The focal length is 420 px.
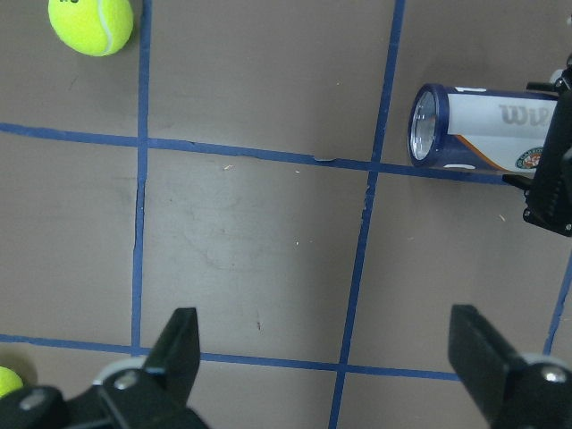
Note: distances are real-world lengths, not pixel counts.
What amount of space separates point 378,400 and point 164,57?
0.452 m

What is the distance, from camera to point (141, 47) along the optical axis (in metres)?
0.404

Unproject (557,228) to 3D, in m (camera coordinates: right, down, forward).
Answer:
(0.180, 0.010, 0.284)

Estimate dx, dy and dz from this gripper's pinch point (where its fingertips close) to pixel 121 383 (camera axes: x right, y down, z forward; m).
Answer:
(-0.051, 0.001, -0.063)

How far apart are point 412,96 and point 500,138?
10.6 cm

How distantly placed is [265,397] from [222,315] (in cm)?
11.6

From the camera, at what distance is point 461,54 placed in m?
0.414

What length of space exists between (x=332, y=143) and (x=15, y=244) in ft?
1.160

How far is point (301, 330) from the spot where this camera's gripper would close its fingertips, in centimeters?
33.3

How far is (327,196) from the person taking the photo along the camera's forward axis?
0.443 metres

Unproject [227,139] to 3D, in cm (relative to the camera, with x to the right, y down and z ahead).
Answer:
(-6.7, -7.5, 42.7)

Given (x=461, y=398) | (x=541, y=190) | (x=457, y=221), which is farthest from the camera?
(x=461, y=398)

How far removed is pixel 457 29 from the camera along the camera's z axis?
409 mm

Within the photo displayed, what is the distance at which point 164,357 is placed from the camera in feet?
0.363

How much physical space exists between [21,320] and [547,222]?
520mm

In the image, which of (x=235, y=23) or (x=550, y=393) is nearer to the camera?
(x=550, y=393)

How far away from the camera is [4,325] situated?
0.465m

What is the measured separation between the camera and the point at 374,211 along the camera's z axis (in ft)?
1.471

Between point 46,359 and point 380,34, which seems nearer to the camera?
point 380,34

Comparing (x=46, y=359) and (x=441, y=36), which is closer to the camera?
(x=441, y=36)

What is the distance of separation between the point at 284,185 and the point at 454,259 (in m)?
0.206

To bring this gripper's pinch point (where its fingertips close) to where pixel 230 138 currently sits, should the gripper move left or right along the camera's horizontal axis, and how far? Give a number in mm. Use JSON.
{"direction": "left", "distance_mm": 76}

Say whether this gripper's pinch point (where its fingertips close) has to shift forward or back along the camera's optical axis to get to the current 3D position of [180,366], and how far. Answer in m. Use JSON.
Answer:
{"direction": "back", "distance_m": 0.037}

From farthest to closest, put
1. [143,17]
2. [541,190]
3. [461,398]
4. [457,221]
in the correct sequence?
[461,398] → [457,221] → [143,17] → [541,190]

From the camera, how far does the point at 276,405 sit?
500mm

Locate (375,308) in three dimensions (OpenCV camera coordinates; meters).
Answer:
(0.093, 0.109, 0.475)

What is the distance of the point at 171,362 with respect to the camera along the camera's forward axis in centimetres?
11.3
